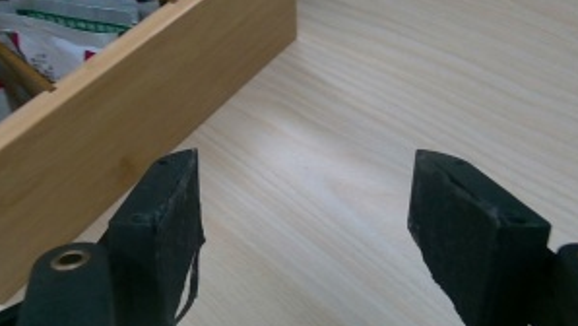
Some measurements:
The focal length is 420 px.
Question: Please report the distance between the lens and the point at x=2, y=92. Tell me briefly.
Answer: 19.4 cm, roughly.

Question: What's the z-distance of the point at x=511, y=323 from the camera? Tell me briefly.
Answer: Close to 7.5 cm.

Question: Tell me if the point at x=59, y=224 is beyond 10 cm from the camera.
Answer: Yes.

Question: How far is the point at x=551, y=88 from the point at x=2, y=92? Tell me briefly.
Answer: About 29.9 cm, straight-line.

Question: How far does the camera sit from the point at x=505, y=319? Tell me briefly.
Answer: Estimated at 7.5 cm.

Question: camera to the point at x=84, y=154 distance pls
Tell me briefly.
Answer: Maybe 18.7 cm.

Question: Report the point-to-point distance between the point at x=511, y=323 and the point at x=450, y=276. Tell me briefly.
Answer: Close to 1.3 cm.

